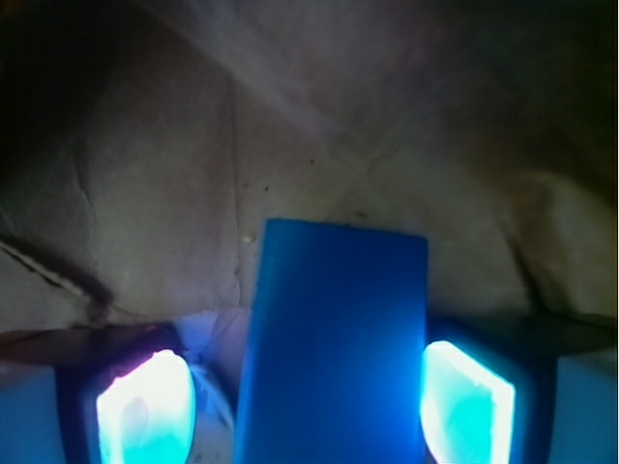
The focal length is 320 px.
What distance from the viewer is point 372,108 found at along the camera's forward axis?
8.1 centimetres

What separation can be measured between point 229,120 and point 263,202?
23mm

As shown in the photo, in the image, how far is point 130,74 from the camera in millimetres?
78

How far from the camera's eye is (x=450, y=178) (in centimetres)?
8.1

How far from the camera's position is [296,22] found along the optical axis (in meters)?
0.07

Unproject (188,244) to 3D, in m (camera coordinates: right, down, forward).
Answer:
(-0.026, 0.002, 0.079)

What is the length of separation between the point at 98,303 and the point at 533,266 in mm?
111

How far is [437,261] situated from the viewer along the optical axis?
8.1cm

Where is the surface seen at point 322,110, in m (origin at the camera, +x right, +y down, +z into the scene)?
(0.007, -0.033, 0.083)

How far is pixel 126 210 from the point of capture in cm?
7.7

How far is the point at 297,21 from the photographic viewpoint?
0.244 feet

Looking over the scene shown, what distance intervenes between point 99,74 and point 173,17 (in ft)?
0.08

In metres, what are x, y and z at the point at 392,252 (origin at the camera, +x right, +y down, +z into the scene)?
(0.022, 0.004, 0.071)

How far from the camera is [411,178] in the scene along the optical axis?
8.2cm

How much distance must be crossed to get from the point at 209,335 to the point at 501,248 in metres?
0.08

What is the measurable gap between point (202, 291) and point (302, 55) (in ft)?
0.21

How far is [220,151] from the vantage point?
8.2 centimetres
